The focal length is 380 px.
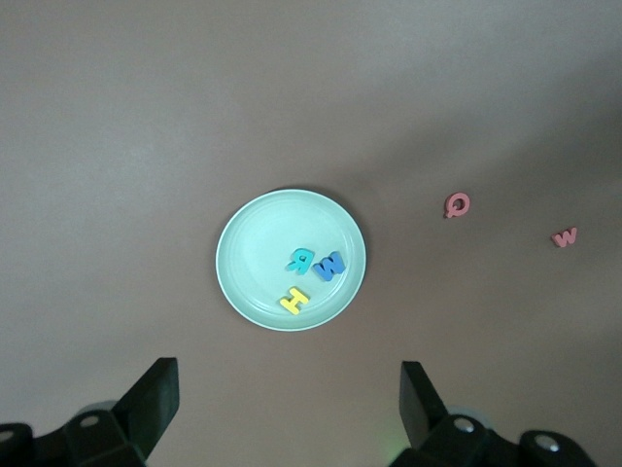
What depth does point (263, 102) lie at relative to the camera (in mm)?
468

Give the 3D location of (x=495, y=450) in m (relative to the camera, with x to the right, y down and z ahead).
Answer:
(0.048, 0.057, 0.100)

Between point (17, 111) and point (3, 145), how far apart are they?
1.75 inches

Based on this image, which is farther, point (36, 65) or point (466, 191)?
point (466, 191)

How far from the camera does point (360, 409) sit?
610 millimetres

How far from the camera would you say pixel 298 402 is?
1.941ft

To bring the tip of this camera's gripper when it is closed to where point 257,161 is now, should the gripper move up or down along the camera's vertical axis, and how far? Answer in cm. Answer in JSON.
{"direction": "up", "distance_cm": 16.0}

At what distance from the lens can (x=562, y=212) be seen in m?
0.561

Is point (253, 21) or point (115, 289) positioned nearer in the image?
point (253, 21)

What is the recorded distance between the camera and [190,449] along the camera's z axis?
59.0 cm

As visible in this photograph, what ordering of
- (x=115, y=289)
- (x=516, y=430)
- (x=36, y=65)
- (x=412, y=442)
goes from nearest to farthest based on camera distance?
(x=412, y=442), (x=36, y=65), (x=115, y=289), (x=516, y=430)

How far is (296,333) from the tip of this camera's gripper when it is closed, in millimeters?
403

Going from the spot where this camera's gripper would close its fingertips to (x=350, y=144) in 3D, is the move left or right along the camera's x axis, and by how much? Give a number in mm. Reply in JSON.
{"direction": "right", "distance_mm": 58}

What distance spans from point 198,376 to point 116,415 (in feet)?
1.580

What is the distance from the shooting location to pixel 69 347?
1.705ft

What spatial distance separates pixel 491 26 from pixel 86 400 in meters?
0.757

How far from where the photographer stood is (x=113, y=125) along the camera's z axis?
45.3cm

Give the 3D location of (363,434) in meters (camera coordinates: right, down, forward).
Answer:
(0.083, 0.328, 0.625)

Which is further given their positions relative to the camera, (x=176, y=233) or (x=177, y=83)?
(x=176, y=233)

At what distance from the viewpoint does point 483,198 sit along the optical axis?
0.539 metres

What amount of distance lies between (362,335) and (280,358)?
130 millimetres

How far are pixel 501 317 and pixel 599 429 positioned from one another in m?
0.330

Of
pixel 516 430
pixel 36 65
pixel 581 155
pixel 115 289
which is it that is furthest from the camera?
pixel 516 430

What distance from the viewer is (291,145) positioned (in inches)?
19.13

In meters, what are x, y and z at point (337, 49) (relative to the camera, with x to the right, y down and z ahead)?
(0.029, -0.232, 0.462)

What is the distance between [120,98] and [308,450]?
0.590 m

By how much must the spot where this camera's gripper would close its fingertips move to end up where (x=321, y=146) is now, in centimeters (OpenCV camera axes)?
(2.0, -18.1, 32.7)
